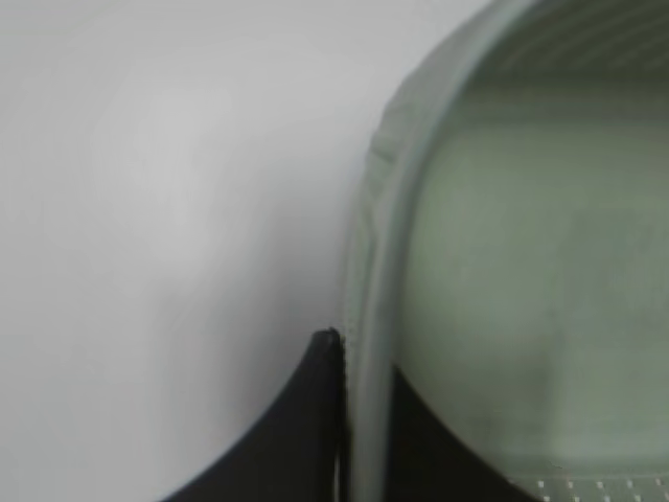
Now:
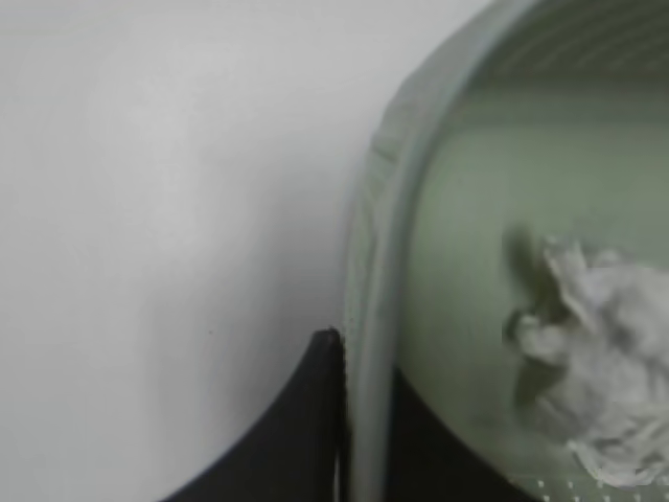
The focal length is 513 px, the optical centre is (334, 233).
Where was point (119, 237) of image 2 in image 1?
[121, 277]
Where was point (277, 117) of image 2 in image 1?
[264, 165]
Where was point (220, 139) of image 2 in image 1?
[212, 186]
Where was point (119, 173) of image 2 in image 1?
[121, 219]
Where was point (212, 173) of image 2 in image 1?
[206, 216]
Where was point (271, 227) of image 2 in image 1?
[260, 264]
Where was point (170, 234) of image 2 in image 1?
[168, 273]
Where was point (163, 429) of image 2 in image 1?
[162, 454]
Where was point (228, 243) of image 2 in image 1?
[221, 279]
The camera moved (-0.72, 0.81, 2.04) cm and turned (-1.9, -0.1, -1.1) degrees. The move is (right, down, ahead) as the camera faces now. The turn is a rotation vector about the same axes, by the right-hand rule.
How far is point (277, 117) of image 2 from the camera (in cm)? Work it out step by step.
Match in image 1: (264, 165)
Lens distortion: small
Without the rotation = (264, 165) rotated by (1.9, 0.1, 1.1) degrees = (266, 146)
Shift in y = 146 - 117 = 29 px
Pixels from centre = 146 - 233 = -87 px
Depth = (focal length * move down - pixels from centre * move ahead) / shift = (513 * 0.81 - (-87) * 2.04) / 29 = (415.53 - (-177.48)) / 29 = 593.01 / 29 = 20.4 cm
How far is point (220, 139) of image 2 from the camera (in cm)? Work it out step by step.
Match in image 1: (212, 186)
Lens distortion: small
Without the rotation = (212, 186) rotated by (1.9, 0.1, 1.1) degrees = (214, 166)
Shift in y = 166 - 139 = 27 px
Pixels from centre = 166 - 233 = -67 px
Depth = (focal length * move down - pixels from centre * move ahead) / shift = (513 * 0.81 - (-67) * 2.04) / 27 = (415.53 - (-136.68)) / 27 = 552.21 / 27 = 20.5 cm
